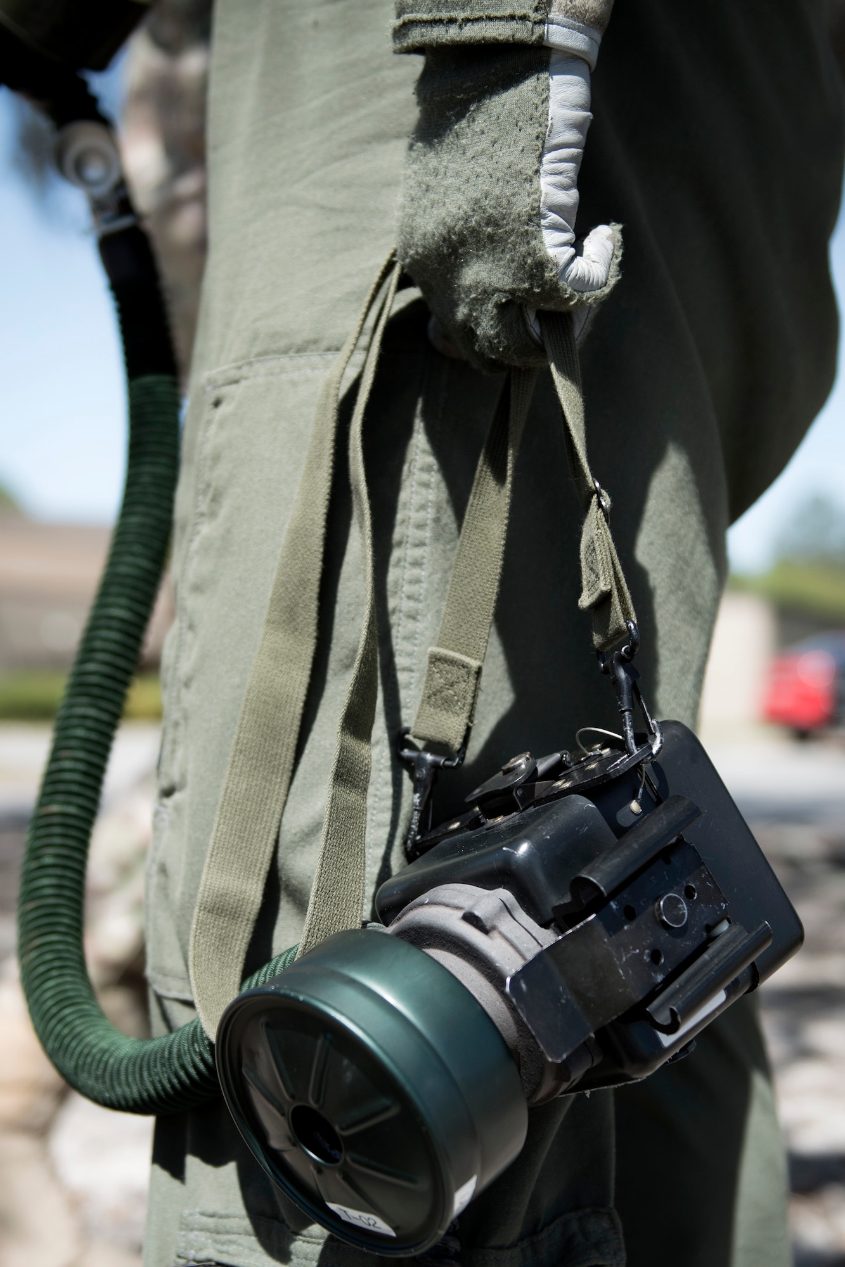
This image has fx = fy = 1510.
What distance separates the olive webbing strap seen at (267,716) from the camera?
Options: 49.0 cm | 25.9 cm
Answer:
49.0 cm
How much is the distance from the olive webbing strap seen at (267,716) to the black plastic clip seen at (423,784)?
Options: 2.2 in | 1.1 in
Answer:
2.2 in
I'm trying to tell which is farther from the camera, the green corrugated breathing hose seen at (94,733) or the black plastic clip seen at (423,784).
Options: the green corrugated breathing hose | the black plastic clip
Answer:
the green corrugated breathing hose
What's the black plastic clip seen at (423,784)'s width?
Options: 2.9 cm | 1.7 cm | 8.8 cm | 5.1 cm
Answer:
1.7 cm
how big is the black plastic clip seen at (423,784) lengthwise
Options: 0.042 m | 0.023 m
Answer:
0.042 m
